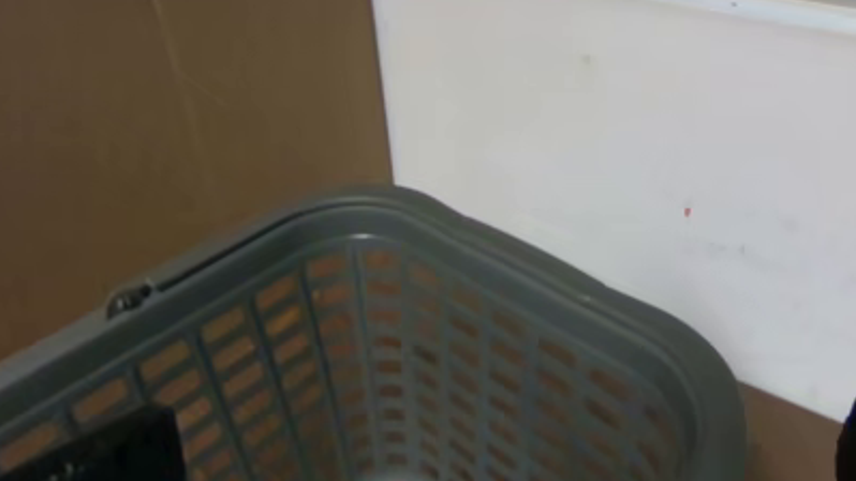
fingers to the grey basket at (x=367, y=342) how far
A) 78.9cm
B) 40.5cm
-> B) 40.5cm
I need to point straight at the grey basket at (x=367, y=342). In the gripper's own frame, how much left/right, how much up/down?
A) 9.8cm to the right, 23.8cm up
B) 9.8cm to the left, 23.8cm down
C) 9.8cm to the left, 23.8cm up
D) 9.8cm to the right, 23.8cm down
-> B) 9.8cm to the left, 23.8cm down
